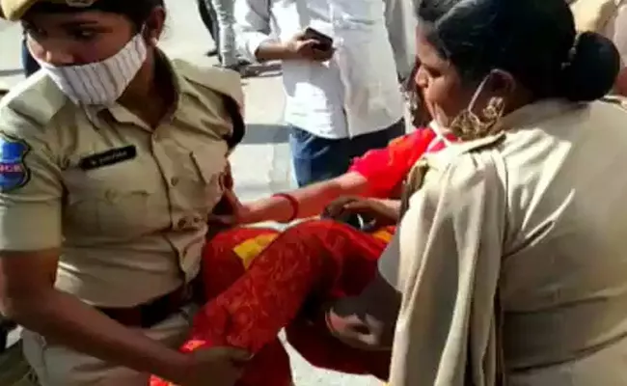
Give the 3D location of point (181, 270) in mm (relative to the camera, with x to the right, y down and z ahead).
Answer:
(-221, 131, 1831)

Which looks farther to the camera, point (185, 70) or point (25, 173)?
point (185, 70)

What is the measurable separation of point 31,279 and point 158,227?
0.77ft

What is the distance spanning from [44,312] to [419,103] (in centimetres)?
65

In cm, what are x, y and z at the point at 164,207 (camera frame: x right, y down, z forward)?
(-24, 2, 175)

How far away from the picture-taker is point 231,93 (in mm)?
1893

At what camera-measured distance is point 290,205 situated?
2.07 m

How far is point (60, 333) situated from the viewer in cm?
166

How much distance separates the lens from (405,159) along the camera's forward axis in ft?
6.77

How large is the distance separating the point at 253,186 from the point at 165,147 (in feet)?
10.3

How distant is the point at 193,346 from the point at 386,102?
1.25m

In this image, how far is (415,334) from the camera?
155cm

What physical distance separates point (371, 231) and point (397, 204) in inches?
3.4

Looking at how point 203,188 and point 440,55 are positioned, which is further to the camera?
point 203,188

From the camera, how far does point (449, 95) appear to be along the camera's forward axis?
5.04ft

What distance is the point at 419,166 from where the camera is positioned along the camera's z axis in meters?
1.58

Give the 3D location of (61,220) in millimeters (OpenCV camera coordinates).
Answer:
(-388, 42, 1674)

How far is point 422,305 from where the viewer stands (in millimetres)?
1533

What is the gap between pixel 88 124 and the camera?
5.53 ft

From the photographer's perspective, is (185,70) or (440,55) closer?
(440,55)

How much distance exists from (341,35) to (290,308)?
112cm
